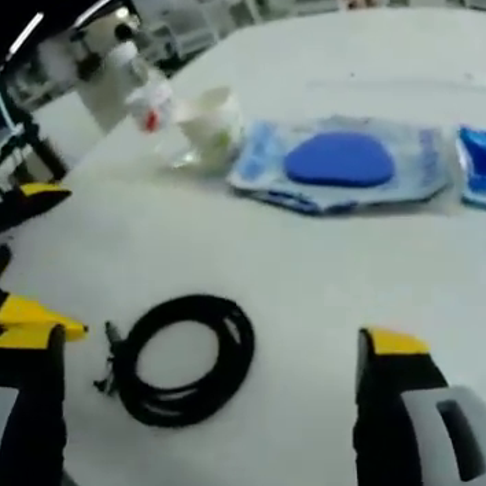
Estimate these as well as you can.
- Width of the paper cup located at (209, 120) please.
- 0.061m
